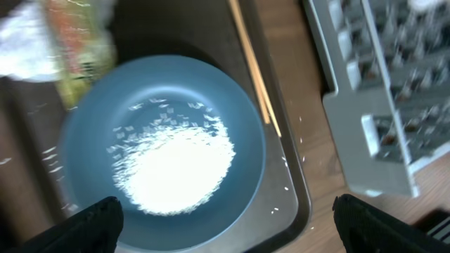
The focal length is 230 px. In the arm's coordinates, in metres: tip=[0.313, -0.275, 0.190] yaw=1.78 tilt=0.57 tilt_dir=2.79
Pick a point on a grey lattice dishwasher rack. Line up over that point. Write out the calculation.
Grey lattice dishwasher rack: at (369, 74)
Spot straight below the gripper: (174, 158)
Gap right in the picture ≈ 0.224 m
Gap up in the picture ≈ 0.104 m
Picture right, in the arm's axes = (cos(yaw), sin(yaw)) = (cos(1.78), sin(1.78)) = (-0.208, 0.978)
Picture up, in the arm's axes = (-sin(yaw), cos(yaw)) = (-0.978, -0.208)
Move = gap right × picture right + gap up × picture up = 0.224 × (-0.208, 0.978) + 0.104 × (-0.978, -0.208) = (-0.148, 0.197) m
Target = tip + move = (0.313, -0.275) + (-0.148, 0.197) = (0.165, -0.078) m
Length of the move = √((-0.148)² + 0.197²) = 0.246 m
Lined up before the move (within 0.02 m)? 0.246 ≥ 0.02, so no
